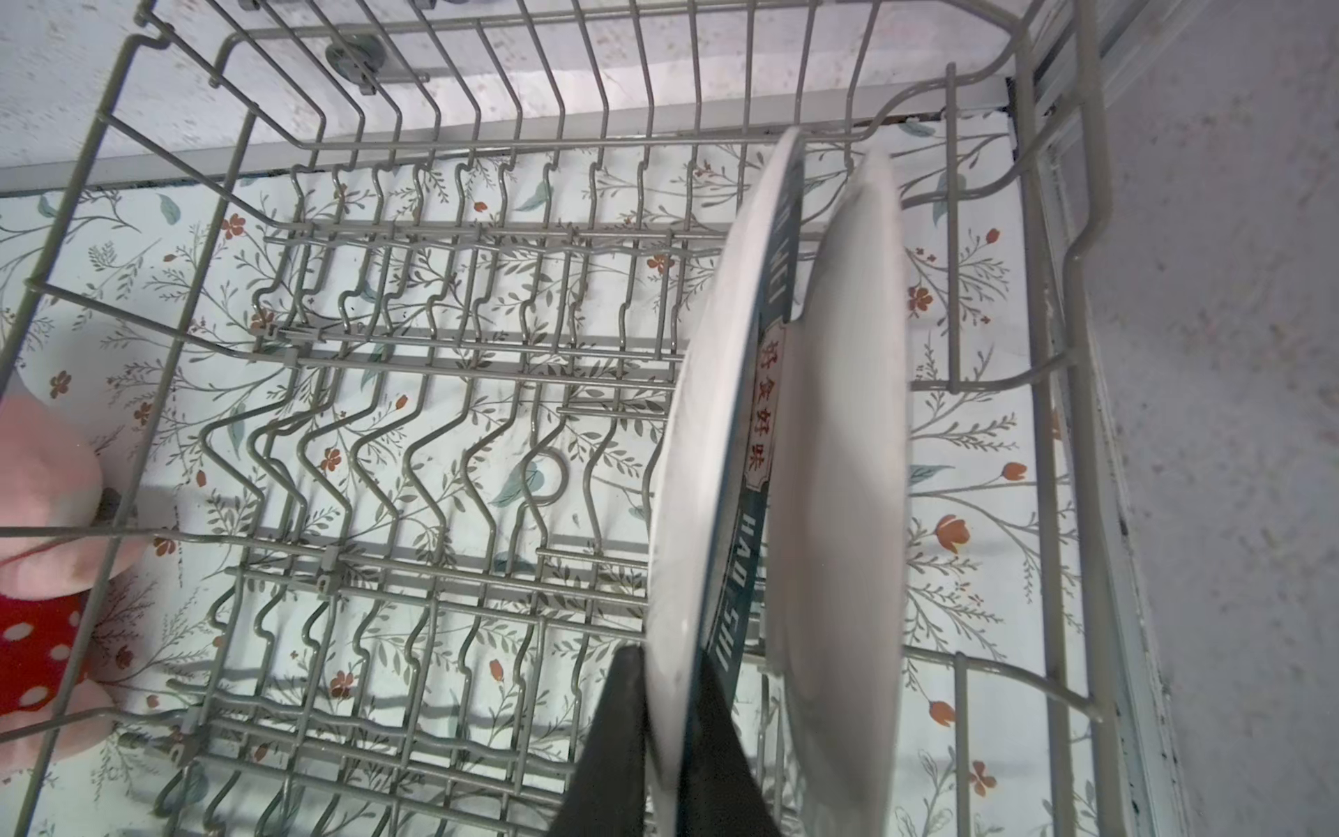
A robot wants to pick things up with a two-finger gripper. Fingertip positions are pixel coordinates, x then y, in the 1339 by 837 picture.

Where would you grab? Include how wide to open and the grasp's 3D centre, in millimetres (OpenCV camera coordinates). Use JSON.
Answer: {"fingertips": [[358, 419], [405, 573]], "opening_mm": 88, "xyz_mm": [-156, 44, 257]}

